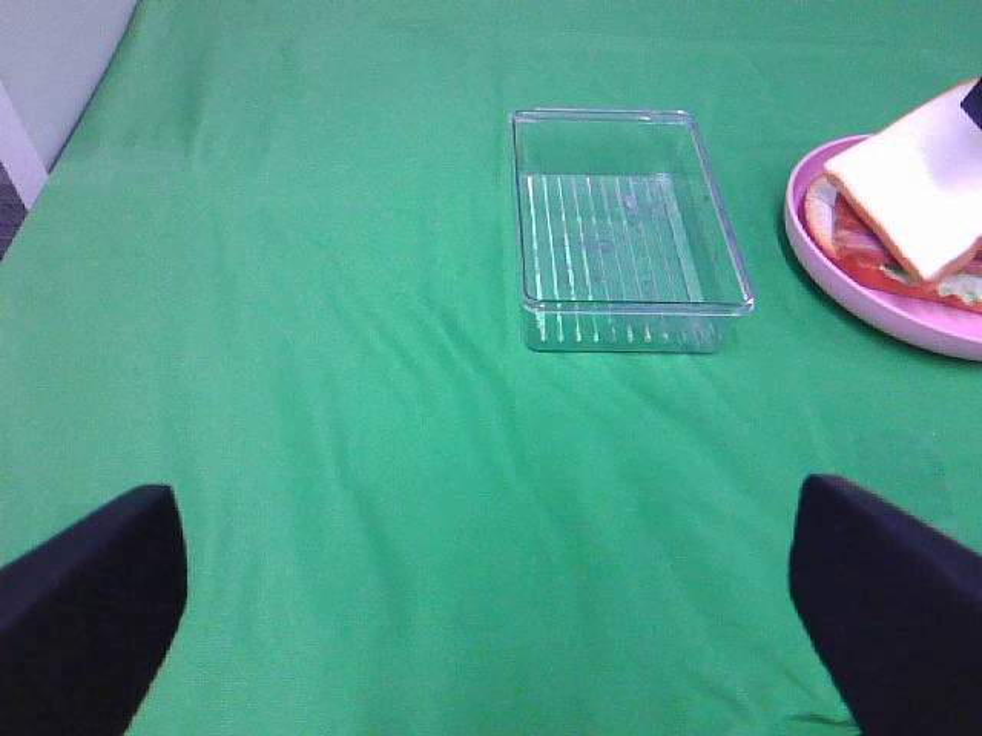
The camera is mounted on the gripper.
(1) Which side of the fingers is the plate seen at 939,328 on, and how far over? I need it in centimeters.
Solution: 27.5 cm to the right, approximately.
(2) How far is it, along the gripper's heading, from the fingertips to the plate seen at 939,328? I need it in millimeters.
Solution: 323 mm in the pointing direction.
